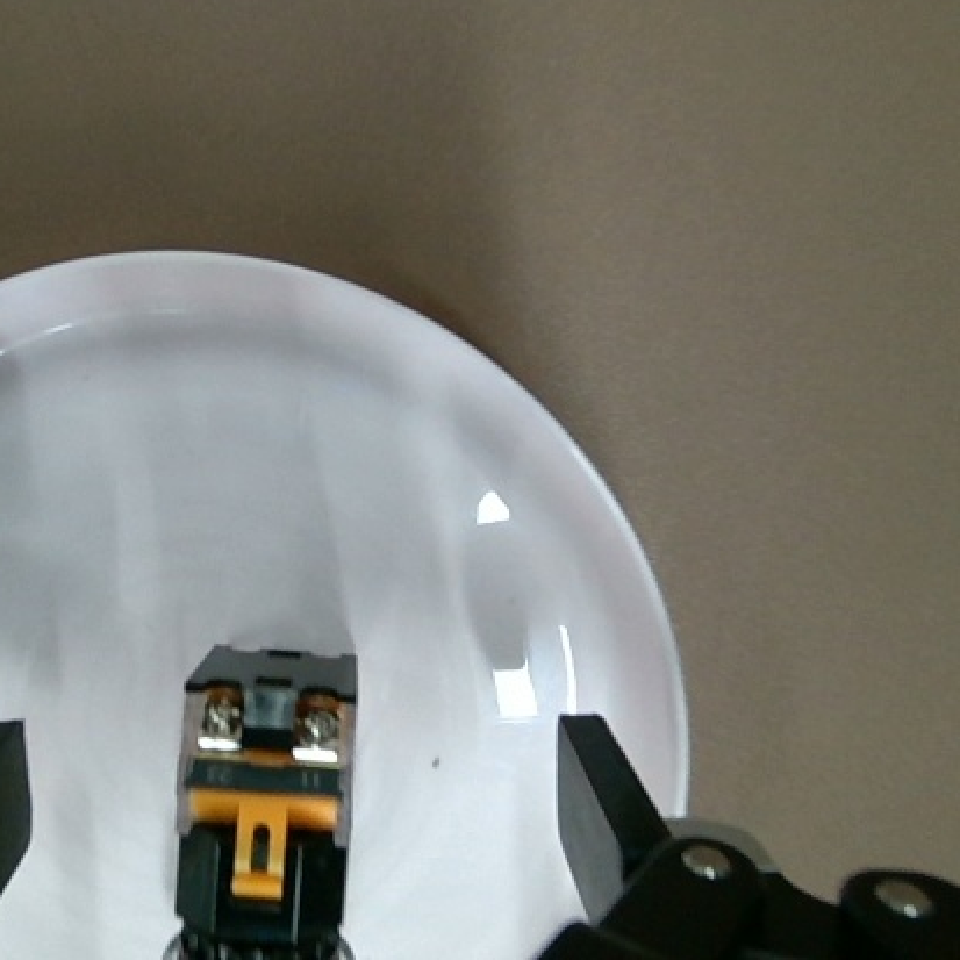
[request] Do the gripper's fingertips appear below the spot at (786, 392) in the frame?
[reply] yes
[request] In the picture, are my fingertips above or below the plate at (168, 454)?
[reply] below
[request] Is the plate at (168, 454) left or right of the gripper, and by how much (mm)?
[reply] left 25
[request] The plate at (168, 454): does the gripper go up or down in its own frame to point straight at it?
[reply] up
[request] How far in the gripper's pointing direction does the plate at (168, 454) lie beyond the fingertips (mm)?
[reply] 18
